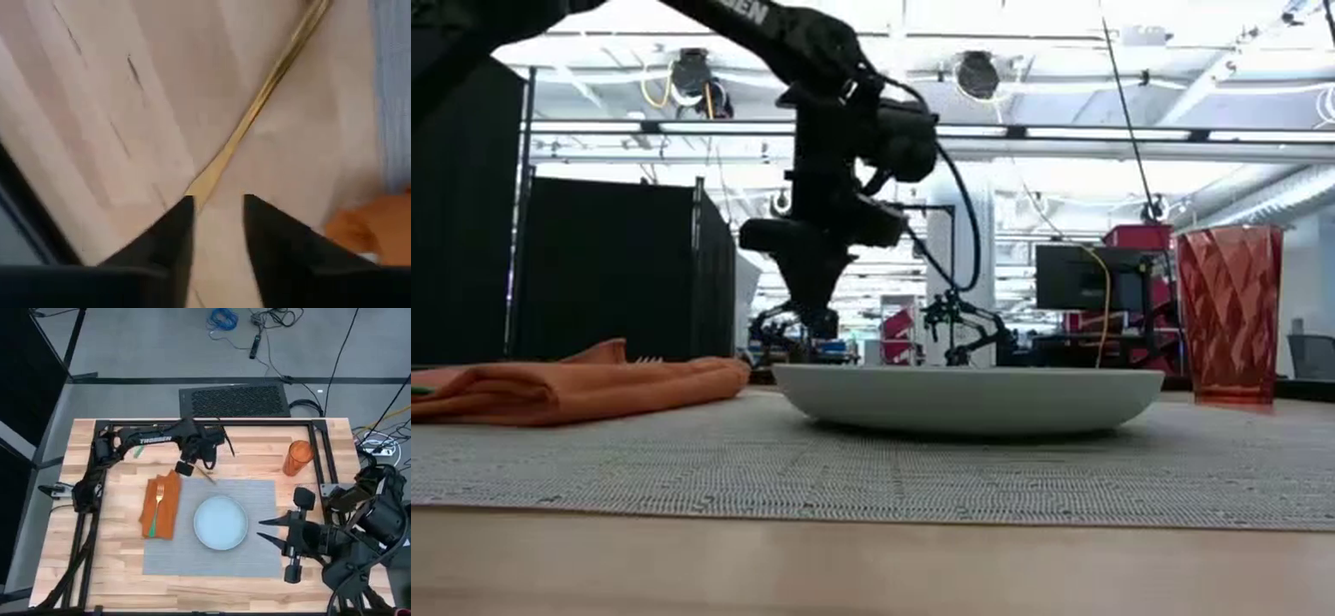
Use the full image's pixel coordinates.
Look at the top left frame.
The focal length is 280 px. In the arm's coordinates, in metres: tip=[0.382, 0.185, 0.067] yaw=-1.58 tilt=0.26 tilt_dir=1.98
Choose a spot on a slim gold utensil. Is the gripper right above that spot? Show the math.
Slim gold utensil: at (263, 97)
Spot straight below the gripper: (239, 144)
Offset right in the image ≈ 0.012 m
Offset up in the image ≈ 0.029 m
Image right, in the arm's axes = (cos(yaw), sin(yaw)) = (cos(-1.58), sin(-1.58)) = (-0.009, -1.000)
Image up, in the arm's axes = (-sin(yaw), cos(yaw)) = (1.000, -0.009)
Move = offset right × image right + offset up × image up = 0.012 × (-0.009, -1.000) + 0.029 × (1.000, -0.009) = (0.029, -0.012) m
New position = tip + move = (0.382, 0.185) + (0.029, -0.012) = (0.411, 0.173) m
Distance to move = √(0.029² + (-0.012)²) = 0.031 m
Lined up (within 0.02 m)? 0.031 ≥ 0.02, so no
